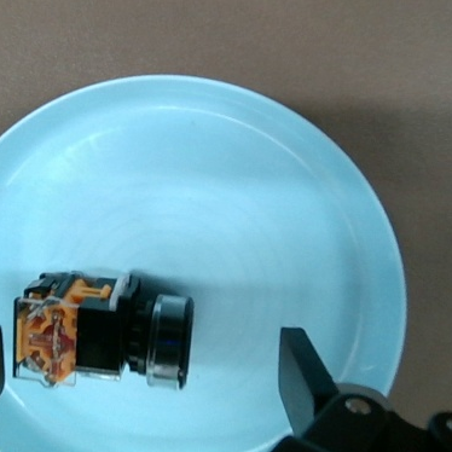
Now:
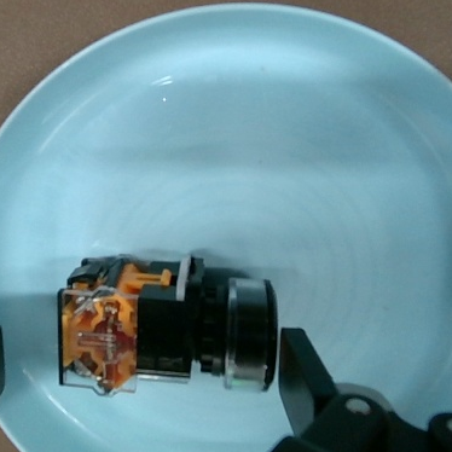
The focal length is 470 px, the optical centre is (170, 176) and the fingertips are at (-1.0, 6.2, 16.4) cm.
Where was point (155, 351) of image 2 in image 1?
[91, 352]
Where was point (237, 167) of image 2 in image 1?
[172, 202]
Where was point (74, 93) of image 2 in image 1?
[39, 137]
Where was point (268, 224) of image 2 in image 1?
[196, 250]
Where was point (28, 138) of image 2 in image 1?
out of view
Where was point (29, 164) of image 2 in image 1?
out of view
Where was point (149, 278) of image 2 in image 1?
[91, 291]
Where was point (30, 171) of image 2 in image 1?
[0, 198]
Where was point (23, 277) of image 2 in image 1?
out of view
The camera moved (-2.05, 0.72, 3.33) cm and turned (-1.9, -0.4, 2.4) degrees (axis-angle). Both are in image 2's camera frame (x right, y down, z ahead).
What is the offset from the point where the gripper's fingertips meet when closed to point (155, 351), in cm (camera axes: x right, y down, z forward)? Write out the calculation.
Match in image 1: (91, 352)
Lens distortion: small
Corrected for the turn = (91, 352) rotated by (1.9, 0.4, -2.4) degrees = (102, 337)
Parallax in x = 102 - 155 = -53 px
Pixels from centre = 102 - 170 = -68 px
Depth = (focal length * move right - pixels from centre * move ahead) / parallax = (470 * (-2.05) - (-68) * 3.33) / (-53) = (-963.5 - (-226.44)) / (-53) = -737.06 / (-53) = 13.9 cm
Right of the camera = (x - centre x) * depth / focal length = (155 - 170) * 13.9 / 470 = -0.4 cm
Down from the camera = (y - centre y) * depth / focal length = (351 - 176) * 13.9 / 470 = 5.2 cm
From the fingertips = (right, down, depth) - fingertips = (-0.4, 5.2, 13.9) - (-1.0, 6.2, 16.4) = (0.6, -1.0, -2.5) cm
Between the fingers? maybe
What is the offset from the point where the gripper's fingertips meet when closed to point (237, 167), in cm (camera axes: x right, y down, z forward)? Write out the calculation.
Match in image 1: (172, 202)
Lens distortion: small
Corrected for the turn = (172, 202) rotated by (1.9, 0.4, -2.4) degrees = (176, 186)
Parallax in x = 176 - 237 = -61 px
Pixels from centre = 176 - 170 = 6 px
Depth = (focal length * move right - pixels from centre * move ahead) / parallax = (470 * (-2.05) - 6 * 3.33) / (-61) = (-963.5 - 19.98) / (-61) = -983.48 / (-61) = 16.1 cm
Right of the camera = (x - centre x) * depth / focal length = (237 - 170) * 16.1 / 470 = 2.3 cm
Down from the camera = (y - centre y) * depth / focal length = (167 - 176) * 16.1 / 470 = -0.3 cm
From the fingertips = (right, down, depth) - fingertips = (2.3, -0.3, 16.1) - (-1.0, 6.2, 16.4) = (3.3, -6.5, -0.3) cm
Between the fingers? no
